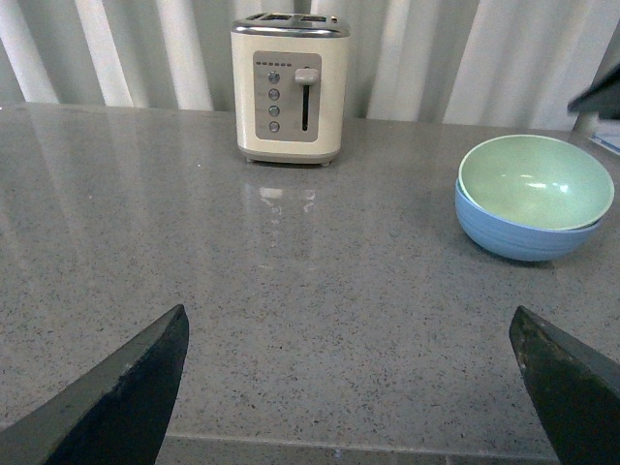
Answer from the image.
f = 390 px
| greater camera distance (the surface at (161, 206), the surface at (48, 116)) | surface at (48, 116) |
| range to the surface at (303, 302) (cm) | 32 |
| measured depth of the surface at (410, 256) (cm) | 38 |
| the surface at (559, 290) z-depth (cm) | 34 |
| viewer distance to the surface at (532, 295) (cm) | 33 |
| measured depth of the surface at (519, 127) (cm) | 78 |
